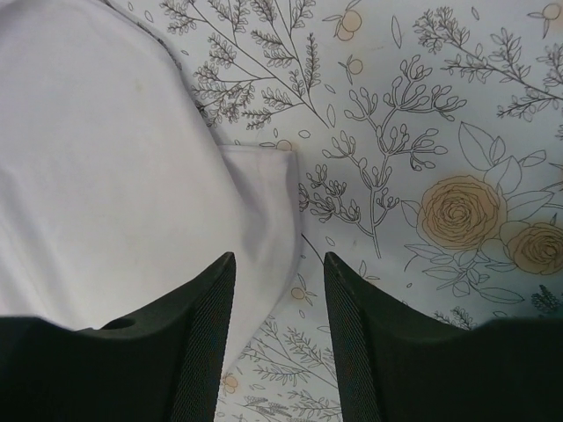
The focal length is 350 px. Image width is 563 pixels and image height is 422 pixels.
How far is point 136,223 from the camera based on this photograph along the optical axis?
0.239m

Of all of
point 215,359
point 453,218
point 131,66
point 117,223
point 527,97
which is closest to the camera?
point 215,359

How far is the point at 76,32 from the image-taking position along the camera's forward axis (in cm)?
21.0

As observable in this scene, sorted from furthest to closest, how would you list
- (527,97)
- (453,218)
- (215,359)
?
(453,218) > (527,97) > (215,359)

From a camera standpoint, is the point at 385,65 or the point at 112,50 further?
the point at 112,50

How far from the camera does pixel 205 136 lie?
0.668 feet

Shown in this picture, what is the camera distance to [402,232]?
184 millimetres

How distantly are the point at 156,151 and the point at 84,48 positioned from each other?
0.076 meters

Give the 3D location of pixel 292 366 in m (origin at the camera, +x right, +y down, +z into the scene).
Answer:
(0.007, 0.103, 0.233)

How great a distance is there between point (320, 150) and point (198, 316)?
123 mm

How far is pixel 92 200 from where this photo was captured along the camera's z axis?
246mm

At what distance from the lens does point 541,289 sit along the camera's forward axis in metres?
0.171

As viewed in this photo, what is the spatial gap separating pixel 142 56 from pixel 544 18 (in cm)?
19.9

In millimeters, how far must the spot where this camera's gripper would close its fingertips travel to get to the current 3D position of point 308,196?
57

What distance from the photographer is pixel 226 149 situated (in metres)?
0.202

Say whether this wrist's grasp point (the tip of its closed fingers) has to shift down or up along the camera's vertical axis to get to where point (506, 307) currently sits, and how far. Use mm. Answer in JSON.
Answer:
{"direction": "down", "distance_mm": 29}

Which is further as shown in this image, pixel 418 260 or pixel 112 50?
pixel 112 50

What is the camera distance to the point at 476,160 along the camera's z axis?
0.535 ft

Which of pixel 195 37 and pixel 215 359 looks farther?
pixel 195 37

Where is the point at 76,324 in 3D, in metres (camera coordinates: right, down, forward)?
(-0.175, 0.094, 0.293)

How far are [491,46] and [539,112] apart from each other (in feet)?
0.118

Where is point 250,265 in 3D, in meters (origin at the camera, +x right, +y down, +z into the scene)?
(-0.020, 0.032, 0.220)

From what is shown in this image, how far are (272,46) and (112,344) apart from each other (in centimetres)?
16.9

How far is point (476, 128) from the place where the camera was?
159 mm

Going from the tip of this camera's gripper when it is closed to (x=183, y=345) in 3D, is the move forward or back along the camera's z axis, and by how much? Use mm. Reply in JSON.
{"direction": "back", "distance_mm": 76}

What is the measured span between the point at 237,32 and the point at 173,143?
0.074 meters

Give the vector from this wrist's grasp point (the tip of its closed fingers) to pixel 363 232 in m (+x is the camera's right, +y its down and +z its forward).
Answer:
(0.047, -0.009, 0.042)
